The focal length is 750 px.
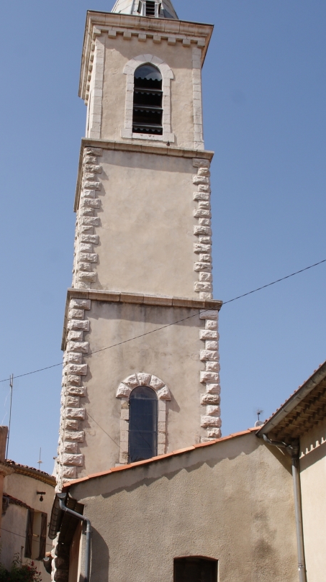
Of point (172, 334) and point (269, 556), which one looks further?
point (172, 334)

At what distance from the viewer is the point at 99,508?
36.0 feet

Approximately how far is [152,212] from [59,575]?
8.17m

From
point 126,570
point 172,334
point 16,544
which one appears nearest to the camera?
point 126,570

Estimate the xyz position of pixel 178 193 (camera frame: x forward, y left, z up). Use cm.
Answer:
(1768, -35, 231)

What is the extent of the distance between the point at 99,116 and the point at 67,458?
858 centimetres

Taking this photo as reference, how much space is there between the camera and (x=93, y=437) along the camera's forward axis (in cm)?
1477

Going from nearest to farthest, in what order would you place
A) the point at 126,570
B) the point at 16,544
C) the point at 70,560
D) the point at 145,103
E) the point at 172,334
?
the point at 126,570 < the point at 70,560 < the point at 172,334 < the point at 145,103 < the point at 16,544

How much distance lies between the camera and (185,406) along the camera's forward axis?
50.2ft

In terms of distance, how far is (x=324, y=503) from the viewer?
10787 millimetres

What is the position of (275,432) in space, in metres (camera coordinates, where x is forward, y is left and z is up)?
(11.98, -1.81, -2.26)

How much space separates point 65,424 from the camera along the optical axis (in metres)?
14.7

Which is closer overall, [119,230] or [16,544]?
[119,230]

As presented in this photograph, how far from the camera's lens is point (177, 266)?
1681cm

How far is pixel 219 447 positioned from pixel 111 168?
818 centimetres

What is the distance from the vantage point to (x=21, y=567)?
2603 cm

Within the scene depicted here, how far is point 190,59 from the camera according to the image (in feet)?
64.9

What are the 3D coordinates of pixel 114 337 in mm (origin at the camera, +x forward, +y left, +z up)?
(15715, 1037, -990)

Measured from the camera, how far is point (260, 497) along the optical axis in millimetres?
11742

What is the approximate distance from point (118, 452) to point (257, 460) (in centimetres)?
363

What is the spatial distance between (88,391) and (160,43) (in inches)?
387

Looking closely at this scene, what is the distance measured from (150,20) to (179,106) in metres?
2.61

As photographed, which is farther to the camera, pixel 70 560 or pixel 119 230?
pixel 119 230
